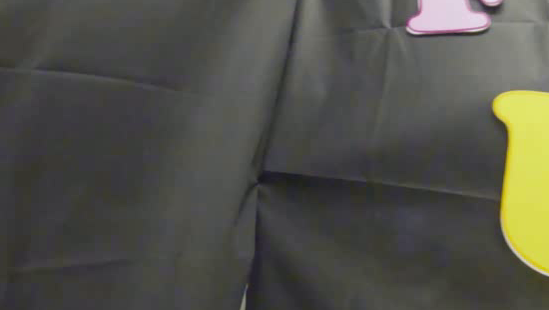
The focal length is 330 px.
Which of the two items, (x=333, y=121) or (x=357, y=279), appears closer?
(x=357, y=279)

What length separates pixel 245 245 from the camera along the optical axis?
2.370ft

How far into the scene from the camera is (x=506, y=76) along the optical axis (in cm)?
44.9

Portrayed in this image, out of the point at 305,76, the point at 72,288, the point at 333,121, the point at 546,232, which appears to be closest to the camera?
the point at 546,232

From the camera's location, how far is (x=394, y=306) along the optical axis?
1.638 feet

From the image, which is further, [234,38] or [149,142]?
[234,38]

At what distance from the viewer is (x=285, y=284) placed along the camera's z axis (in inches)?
26.74

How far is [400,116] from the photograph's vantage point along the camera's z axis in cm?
58.3

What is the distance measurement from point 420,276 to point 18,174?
30.38 inches

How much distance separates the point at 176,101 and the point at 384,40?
47.5 cm

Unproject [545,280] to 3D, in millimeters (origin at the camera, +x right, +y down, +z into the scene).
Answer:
(434, 196, 330)

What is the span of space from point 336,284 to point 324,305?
2.57 inches

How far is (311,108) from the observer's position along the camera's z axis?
2.409ft

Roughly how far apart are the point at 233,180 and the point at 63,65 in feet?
1.565

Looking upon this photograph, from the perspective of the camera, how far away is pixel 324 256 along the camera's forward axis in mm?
629

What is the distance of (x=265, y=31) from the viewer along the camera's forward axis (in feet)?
2.607

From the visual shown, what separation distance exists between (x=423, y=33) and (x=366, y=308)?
2.158ft

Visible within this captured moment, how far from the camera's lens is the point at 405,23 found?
620mm

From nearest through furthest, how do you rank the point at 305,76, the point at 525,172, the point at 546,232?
the point at 546,232
the point at 525,172
the point at 305,76

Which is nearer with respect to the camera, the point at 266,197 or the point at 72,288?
the point at 72,288

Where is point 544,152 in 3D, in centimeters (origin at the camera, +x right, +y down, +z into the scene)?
(43.0, -3.4, 37.9)

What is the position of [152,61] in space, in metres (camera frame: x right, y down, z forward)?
(-0.258, -0.238, 0.626)

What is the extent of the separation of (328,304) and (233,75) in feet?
2.052
